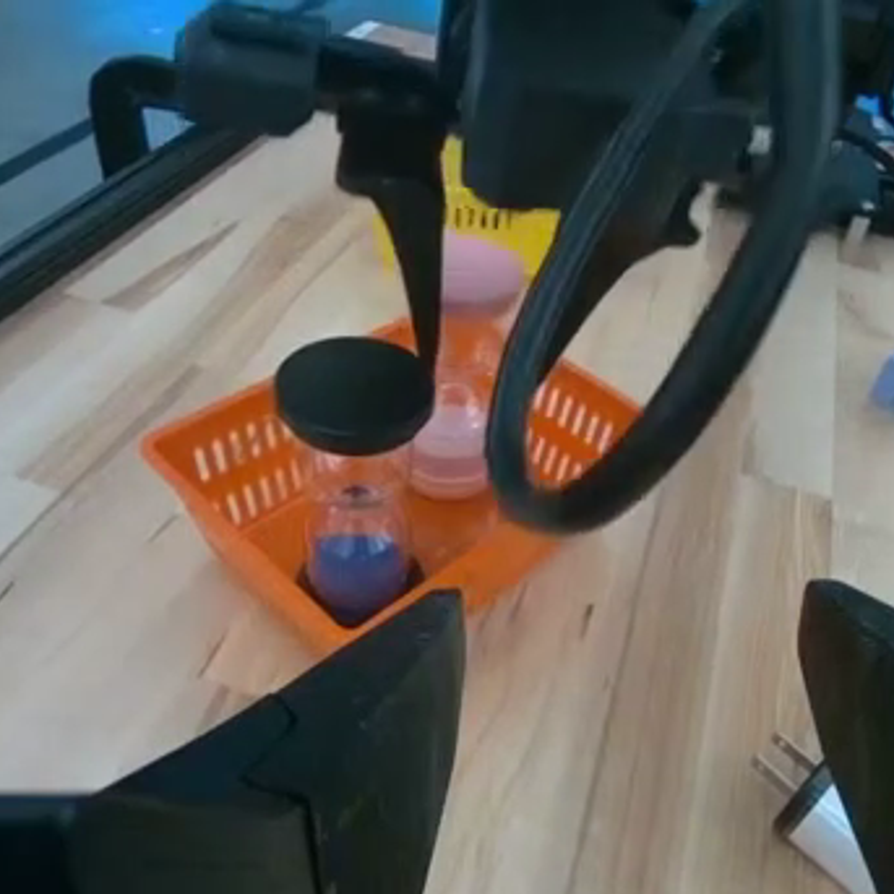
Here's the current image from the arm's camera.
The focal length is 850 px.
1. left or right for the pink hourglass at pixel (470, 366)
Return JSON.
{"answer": "left"}
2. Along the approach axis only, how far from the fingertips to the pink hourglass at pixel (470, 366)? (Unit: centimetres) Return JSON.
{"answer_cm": 22.7}
